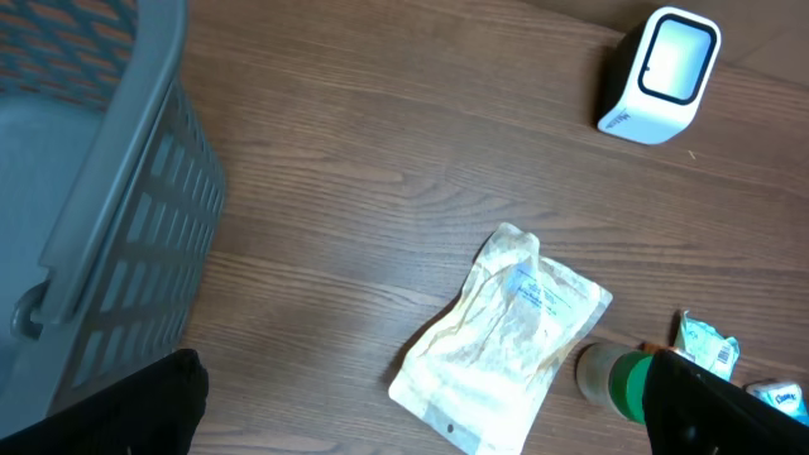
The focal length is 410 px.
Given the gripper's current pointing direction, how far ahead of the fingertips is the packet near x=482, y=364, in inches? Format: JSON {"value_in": 9.5}
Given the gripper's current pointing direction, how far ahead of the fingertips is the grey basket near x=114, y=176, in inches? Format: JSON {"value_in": 3.1}
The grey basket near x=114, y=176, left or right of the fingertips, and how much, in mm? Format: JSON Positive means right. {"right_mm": -112}
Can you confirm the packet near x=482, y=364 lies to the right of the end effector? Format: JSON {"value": true}
